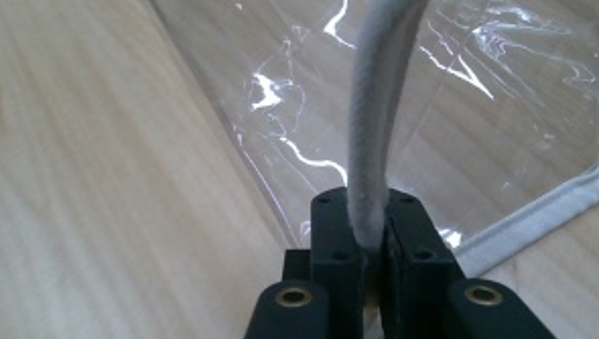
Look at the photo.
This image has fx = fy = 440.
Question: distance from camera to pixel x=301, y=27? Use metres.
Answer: 0.196 metres

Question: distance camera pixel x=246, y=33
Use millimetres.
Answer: 195 millimetres

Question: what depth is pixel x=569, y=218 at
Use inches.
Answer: 5.4 inches

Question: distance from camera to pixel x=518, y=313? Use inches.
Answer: 2.4 inches

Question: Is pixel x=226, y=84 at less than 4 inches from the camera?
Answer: no

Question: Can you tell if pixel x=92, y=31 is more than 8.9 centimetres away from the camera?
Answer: yes

